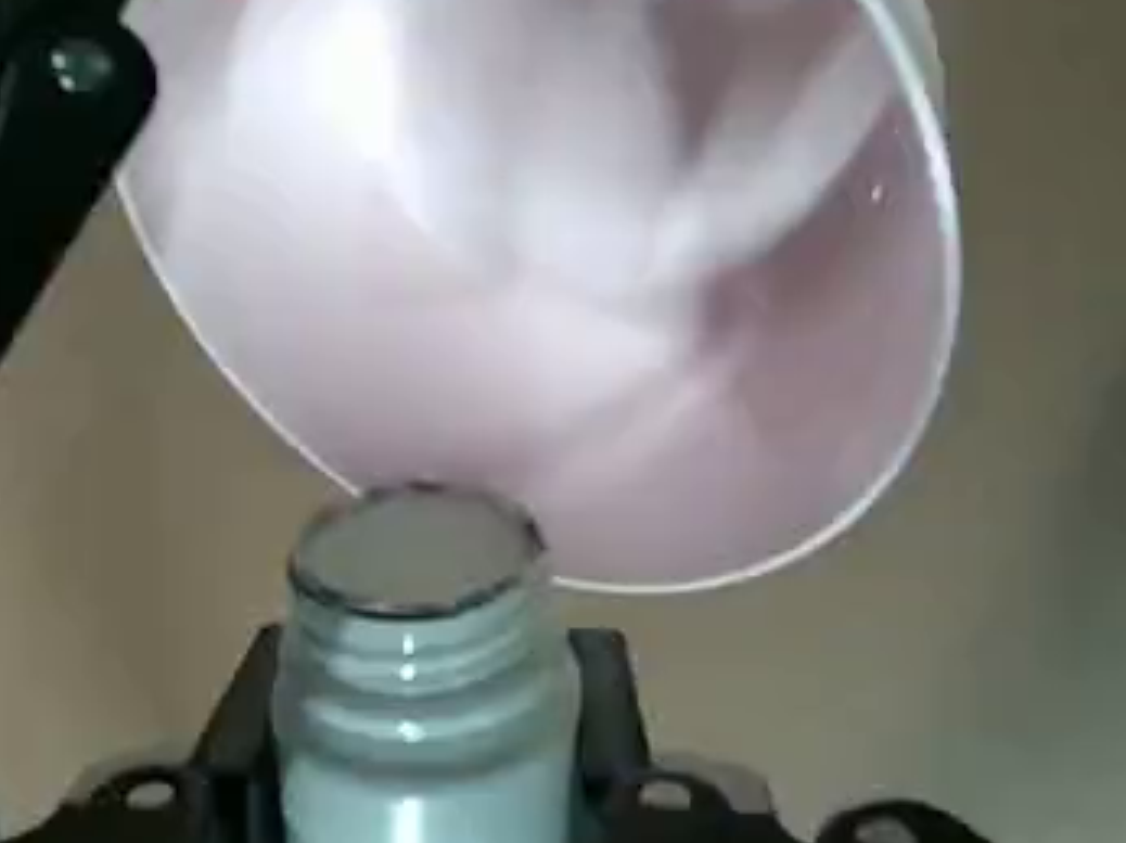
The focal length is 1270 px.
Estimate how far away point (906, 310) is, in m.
0.154
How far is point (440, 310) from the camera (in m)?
0.209
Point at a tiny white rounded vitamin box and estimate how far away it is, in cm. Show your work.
Location: (414, 740)
Edge pixels: (281, 766), (574, 766)
Apparent span = 574 − 281 = 293 px
Physical span ≈ 2.9 cm
Depth = focal length × physical span / apparent span = 1270 × 2.9 / 293 = 12.6 cm
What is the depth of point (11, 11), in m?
0.113
